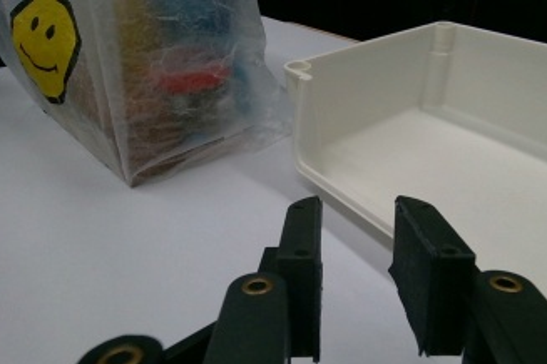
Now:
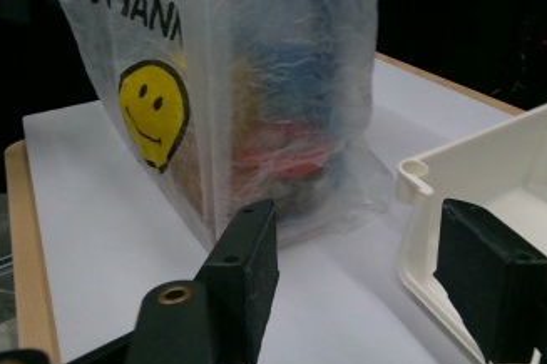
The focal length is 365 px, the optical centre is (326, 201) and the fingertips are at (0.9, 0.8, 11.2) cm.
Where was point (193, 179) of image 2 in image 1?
[89, 94]
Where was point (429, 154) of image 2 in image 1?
[313, 57]
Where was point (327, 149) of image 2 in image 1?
[220, 60]
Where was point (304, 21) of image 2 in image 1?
out of view
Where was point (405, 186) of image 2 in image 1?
[291, 80]
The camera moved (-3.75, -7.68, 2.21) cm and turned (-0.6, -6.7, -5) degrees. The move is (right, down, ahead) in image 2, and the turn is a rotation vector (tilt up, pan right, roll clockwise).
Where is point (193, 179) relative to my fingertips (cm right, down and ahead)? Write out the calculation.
Match in image 1: (89, 94)
Lens distortion: small
With the camera's turn undone = (89, 94) rotated by (0.6, 6.7, 5) degrees = (154, 79)
Disparity in y = 79 - 179 = -100 px
Pixels from centre = 79 - 201 = -122 px
Depth = (focal length × move down - pixels from centre × move ahead) / disparity = (365 × (-7.68) - (-122) × 2.21) / (-100) = (-2803.2 - (-269.62)) / (-100) = -2533.58 / (-100) = 25.3 cm
Right of the camera = (x - centre x) × depth / focal length = (193 - 326) × 25.3 / 365 = -9.2 cm
Down from the camera = (y - centre y) × depth / focal length = (179 - 201) × 25.3 / 365 = -1.5 cm
From the fingertips = (right, down, depth) - fingertips = (-9.2, -1.5, 25.3) - (0.9, 0.8, 11.2) = (-10.1, -2.3, 14.1) cm
Would closing now pinch that exact spot? no
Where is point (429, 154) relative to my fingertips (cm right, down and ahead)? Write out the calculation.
Match in image 1: (313, 57)
Lens distortion: small
With the camera's turn undone = (313, 57) rotated by (0.6, 6.7, 5) degrees = (369, 53)
Disparity in y = 53 - 154 = -101 px
Pixels from centre = 53 - 201 = -148 px
Depth = (focal length × move down - pixels from centre × move ahead) / disparity = (365 × (-7.68) - (-148) × 2.21) / (-101) = (-2803.2 - (-327.08)) / (-101) = -2476.12 / (-101) = 24.5 cm
Right of the camera = (x - centre x) × depth / focal length = (429 - 326) × 24.5 / 365 = 6.9 cm
Down from the camera = (y - centre y) × depth / focal length = (154 - 201) × 24.5 / 365 = -3.2 cm
From the fingertips = (right, down, depth) - fingertips = (6.9, -3.2, 24.5) - (0.9, 0.8, 11.2) = (6.0, -4.0, 13.3) cm
Would closing now pinch that exact spot? no
